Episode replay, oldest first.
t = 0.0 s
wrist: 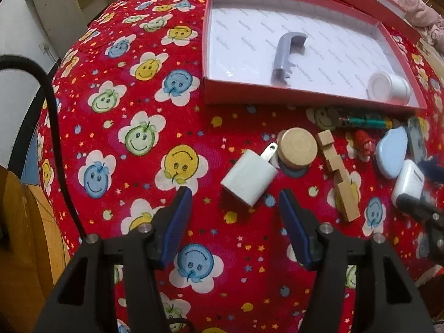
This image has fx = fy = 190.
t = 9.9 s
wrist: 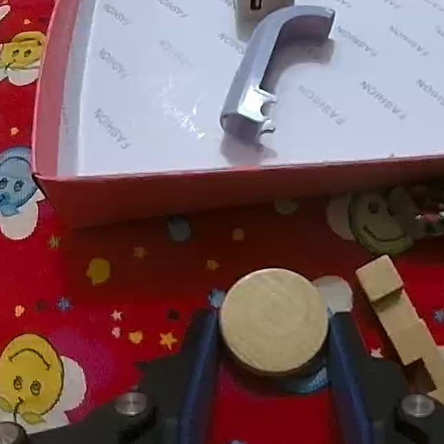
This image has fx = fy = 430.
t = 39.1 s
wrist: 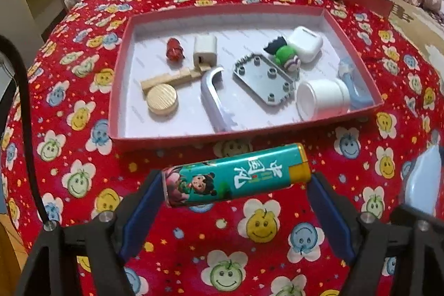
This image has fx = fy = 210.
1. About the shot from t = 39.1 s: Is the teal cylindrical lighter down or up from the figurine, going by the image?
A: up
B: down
B
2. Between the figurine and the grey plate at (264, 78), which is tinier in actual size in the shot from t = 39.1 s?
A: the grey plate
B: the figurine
B
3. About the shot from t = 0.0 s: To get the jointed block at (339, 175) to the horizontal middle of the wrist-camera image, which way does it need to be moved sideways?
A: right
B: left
B
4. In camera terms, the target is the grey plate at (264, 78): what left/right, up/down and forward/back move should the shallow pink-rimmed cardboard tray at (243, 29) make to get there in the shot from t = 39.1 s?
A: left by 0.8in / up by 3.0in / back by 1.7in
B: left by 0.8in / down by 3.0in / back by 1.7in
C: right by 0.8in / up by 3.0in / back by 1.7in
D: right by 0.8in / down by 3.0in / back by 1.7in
D
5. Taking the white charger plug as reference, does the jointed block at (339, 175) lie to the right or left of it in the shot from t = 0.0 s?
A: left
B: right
B
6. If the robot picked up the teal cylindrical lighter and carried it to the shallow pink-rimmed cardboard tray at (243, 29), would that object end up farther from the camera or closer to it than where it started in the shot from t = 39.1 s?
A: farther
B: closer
A
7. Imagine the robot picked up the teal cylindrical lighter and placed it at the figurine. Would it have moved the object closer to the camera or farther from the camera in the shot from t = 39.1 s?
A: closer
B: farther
B
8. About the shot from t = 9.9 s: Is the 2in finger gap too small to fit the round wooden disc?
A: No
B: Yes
A
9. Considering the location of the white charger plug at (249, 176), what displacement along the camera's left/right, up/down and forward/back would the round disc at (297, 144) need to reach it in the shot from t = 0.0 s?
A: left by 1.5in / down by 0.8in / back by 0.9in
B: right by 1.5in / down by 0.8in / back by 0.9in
A
